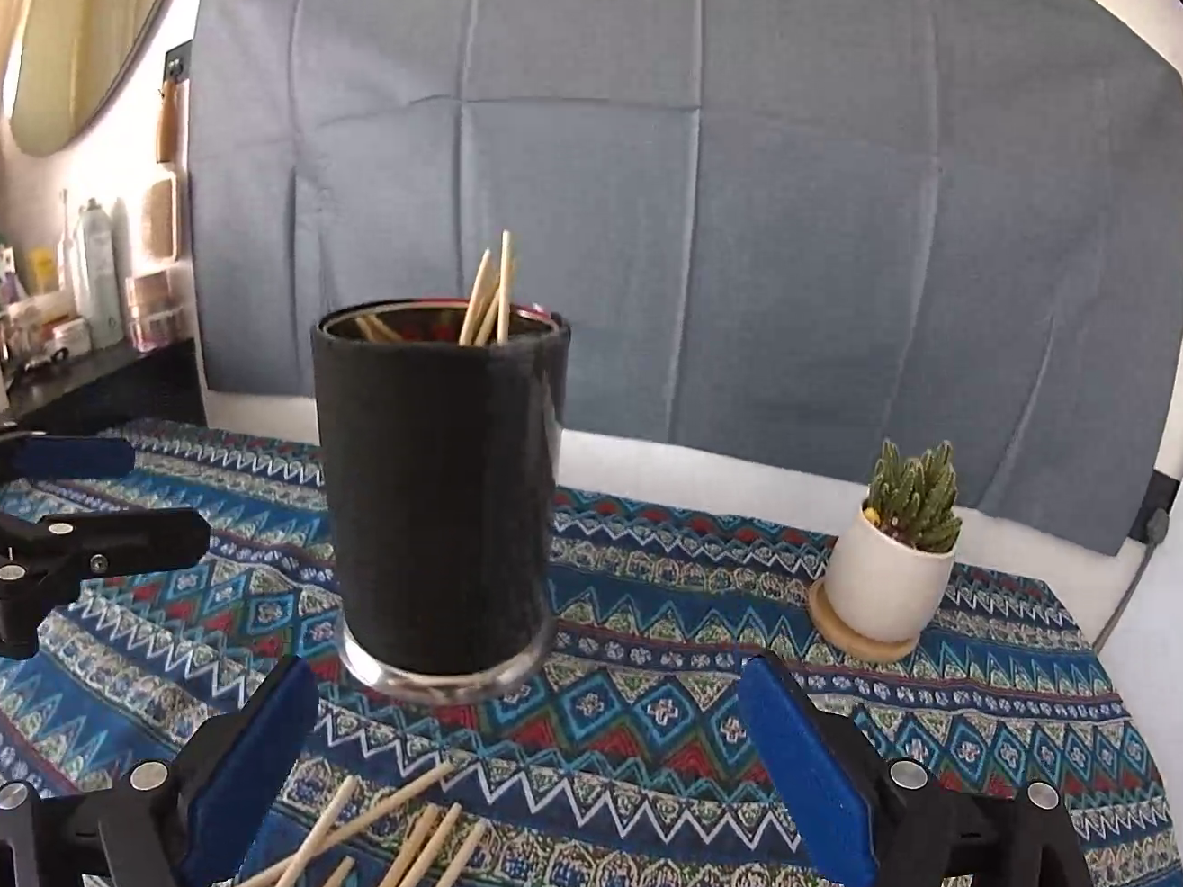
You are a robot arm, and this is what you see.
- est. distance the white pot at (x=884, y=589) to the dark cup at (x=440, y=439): 250 mm
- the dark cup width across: 94 mm
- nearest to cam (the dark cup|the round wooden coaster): the dark cup
